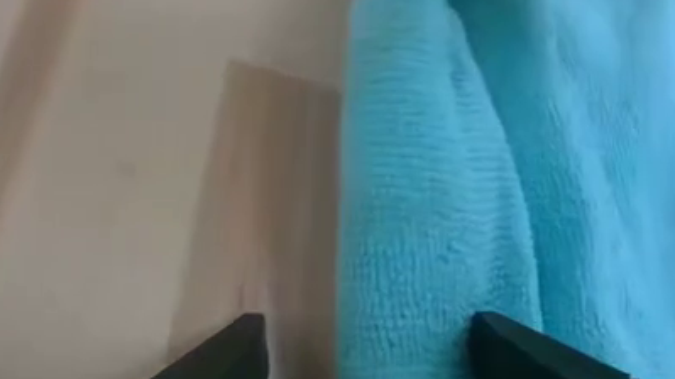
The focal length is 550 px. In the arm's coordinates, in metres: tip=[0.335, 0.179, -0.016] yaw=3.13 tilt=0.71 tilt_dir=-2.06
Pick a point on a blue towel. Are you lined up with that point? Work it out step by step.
Blue towel: at (569, 200)
Where the gripper would land, going straight down: (369, 331)
Error right in the image ~ 0.041 m
Error up in the image ~ 0.028 m
Image right, in the arm's axes = (cos(yaw), sin(yaw)) = (cos(3.13), sin(3.13)) = (-1.000, 0.012)
Image up, in the arm's axes = (-sin(yaw), cos(yaw)) = (-0.012, -1.000)
Move = error right * image right + error up * image up = 0.041 * (-1.000, 0.012) + 0.028 * (-0.012, -1.000) = (-0.041, -0.028) m
Target = tip + move = (0.335, 0.179) + (-0.041, -0.028) = (0.294, 0.151) m
Length of the move = sqrt((-0.041)**2 + (-0.028)**2) = 0.050 m
Lined up (within 0.02 m)? 0.050 >= 0.02, so no
